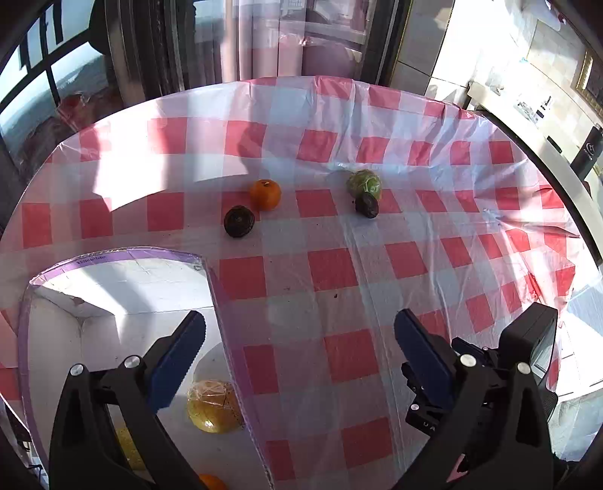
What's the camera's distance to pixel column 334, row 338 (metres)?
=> 0.245 metres
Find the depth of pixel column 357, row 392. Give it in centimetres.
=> 21.4 centimetres
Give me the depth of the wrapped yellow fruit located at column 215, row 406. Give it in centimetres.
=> 16.9 centimetres
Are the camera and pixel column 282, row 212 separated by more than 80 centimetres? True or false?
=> false
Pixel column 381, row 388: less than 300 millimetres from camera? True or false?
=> true
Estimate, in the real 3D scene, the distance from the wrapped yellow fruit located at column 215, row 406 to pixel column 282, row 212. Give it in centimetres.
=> 26.2 centimetres
